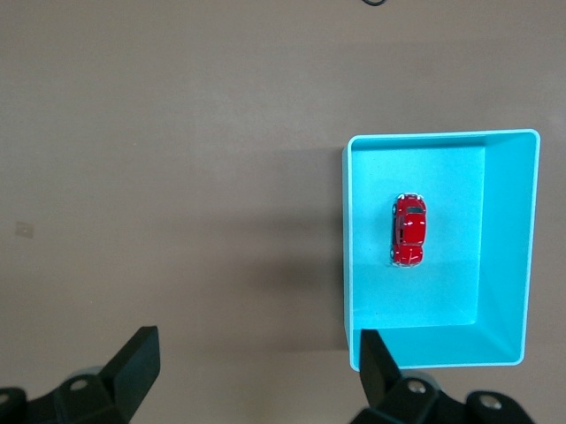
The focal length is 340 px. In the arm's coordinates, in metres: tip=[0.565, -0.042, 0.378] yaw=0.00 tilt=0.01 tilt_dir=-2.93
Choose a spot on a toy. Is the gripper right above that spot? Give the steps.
Toy: pixel (409, 208)
Going straight down, the gripper lands at: (278, 222)
Error right in the image ≈ 0.196 m
Error up in the image ≈ 0.024 m
Image right, in the arm's axes = (cos(yaw), sin(yaw)) = (cos(0.00), sin(0.00)) = (1.000, 0.000)
Image up, in the arm's axes = (-sin(yaw), cos(yaw)) = (0.000, 1.000)
Move = error right * image right + error up * image up = 0.196 * (1.000, 0.000) + 0.024 * (0.000, 1.000) = (0.196, 0.024) m
New position = tip + move = (0.565, -0.042) + (0.196, 0.024) = (0.761, -0.018) m
Length of the move = sqrt(0.196^2 + 0.024^2) = 0.197 m
Lined up (within 0.02 m)? 0.197 >= 0.02, so no
